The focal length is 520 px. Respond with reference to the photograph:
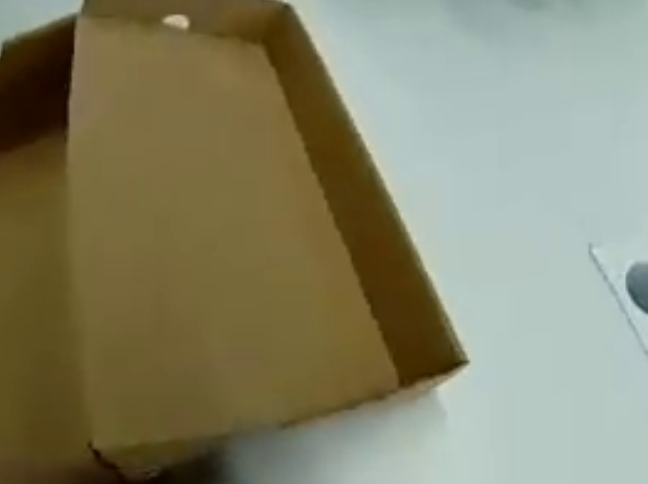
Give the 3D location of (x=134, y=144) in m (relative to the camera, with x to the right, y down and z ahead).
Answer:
(-0.101, -0.053, 0.262)

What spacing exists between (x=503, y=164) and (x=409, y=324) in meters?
0.157

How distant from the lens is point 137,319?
0.663 feet

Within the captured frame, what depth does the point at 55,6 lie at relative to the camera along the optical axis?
1.605ft

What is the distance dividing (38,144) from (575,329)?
0.404 metres

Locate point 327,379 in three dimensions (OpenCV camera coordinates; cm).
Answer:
(0.1, 6.2, 23.1)

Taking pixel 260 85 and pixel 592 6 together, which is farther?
pixel 592 6

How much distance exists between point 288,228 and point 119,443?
5.89 inches

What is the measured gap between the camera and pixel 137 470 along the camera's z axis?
0.585ft

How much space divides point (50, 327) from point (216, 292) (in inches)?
5.07

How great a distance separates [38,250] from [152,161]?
12.0cm

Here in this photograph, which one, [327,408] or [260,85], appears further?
[260,85]

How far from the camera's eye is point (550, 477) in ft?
0.751

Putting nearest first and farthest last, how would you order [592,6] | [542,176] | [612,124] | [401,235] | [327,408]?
[327,408] < [401,235] < [542,176] < [612,124] < [592,6]

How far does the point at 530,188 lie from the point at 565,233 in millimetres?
40

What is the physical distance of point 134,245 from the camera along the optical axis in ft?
0.734

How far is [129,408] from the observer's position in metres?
0.176

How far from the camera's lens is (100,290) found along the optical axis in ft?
0.659

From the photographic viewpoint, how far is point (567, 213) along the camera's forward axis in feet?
1.051

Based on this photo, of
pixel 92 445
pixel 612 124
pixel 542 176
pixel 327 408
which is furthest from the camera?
pixel 612 124

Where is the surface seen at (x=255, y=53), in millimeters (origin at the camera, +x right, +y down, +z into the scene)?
(-54, -143, 376)

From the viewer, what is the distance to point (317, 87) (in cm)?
32.6

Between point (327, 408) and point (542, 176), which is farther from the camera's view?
point (542, 176)
